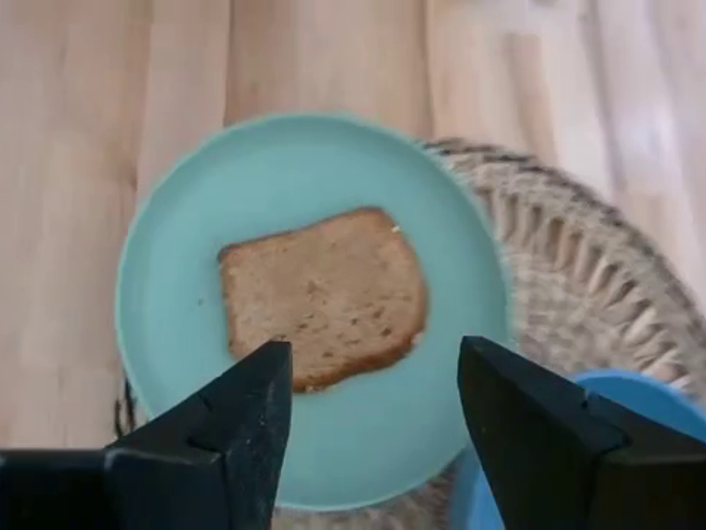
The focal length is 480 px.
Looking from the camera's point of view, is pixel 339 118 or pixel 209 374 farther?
pixel 339 118

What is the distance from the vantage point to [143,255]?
0.716ft

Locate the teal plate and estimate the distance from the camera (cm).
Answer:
(177, 280), 22.4 cm

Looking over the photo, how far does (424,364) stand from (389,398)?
26mm

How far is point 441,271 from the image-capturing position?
0.884 feet

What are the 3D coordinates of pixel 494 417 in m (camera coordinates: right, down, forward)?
(0.026, 0.028, 0.090)

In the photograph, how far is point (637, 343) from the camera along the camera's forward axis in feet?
1.036

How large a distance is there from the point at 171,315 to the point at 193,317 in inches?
0.40

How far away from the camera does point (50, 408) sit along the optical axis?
21.3cm

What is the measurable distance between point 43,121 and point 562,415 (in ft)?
0.936

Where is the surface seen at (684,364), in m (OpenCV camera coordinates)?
(0.218, 0.065, 0.321)

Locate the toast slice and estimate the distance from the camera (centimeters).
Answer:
[327, 299], 24.3 centimeters

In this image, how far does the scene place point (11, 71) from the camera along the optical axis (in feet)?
0.829

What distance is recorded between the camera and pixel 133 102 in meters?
0.267

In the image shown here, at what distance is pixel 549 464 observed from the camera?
0.073 meters

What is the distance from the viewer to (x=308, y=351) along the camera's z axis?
0.234 m

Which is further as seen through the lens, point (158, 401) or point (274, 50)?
point (274, 50)

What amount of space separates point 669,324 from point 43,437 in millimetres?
373

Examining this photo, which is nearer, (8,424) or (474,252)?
(8,424)
